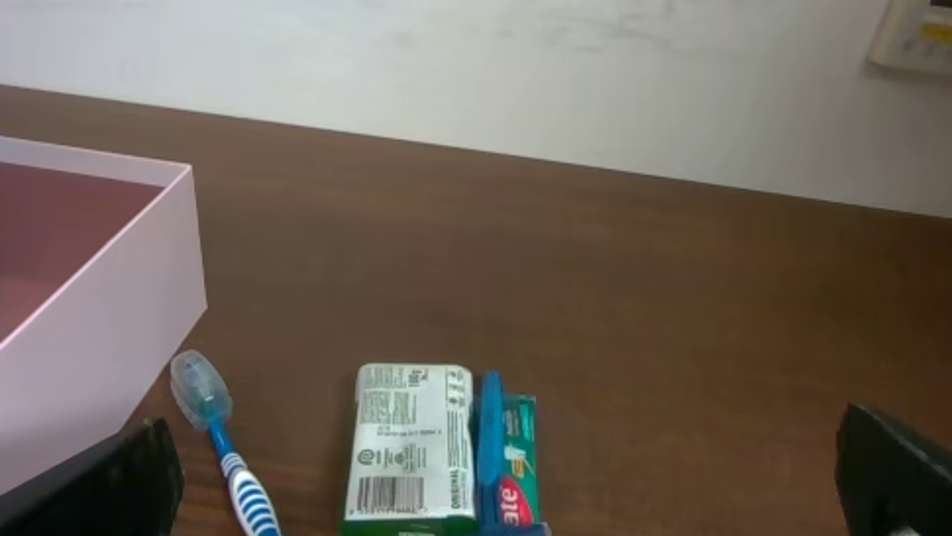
Looking from the camera, should the label 'the blue toothbrush seen at (x=199, y=387) is on the right of the toothpaste tube seen at (x=517, y=483)' be rejected? yes
Suppose the toothpaste tube seen at (x=517, y=483) is rotated so it points at the blue toothbrush seen at (x=199, y=387). Does it then point left or right in the camera's view? left
